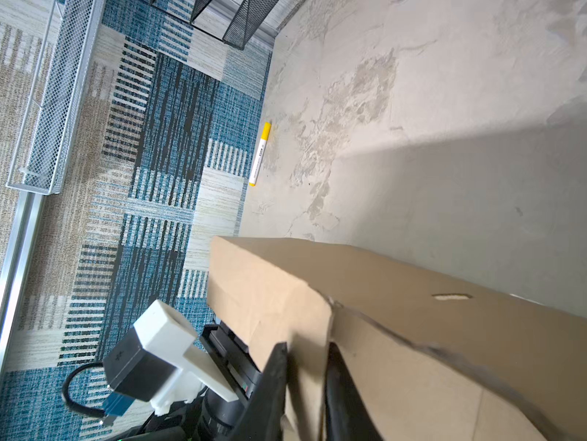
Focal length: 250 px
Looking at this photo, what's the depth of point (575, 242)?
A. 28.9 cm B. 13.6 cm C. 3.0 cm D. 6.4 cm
B
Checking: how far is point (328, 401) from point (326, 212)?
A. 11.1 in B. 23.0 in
A
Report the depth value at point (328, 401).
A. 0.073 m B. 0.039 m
A
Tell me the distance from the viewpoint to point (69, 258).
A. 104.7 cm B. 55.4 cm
B
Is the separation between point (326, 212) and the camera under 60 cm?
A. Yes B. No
A
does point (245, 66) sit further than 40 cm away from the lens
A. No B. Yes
B
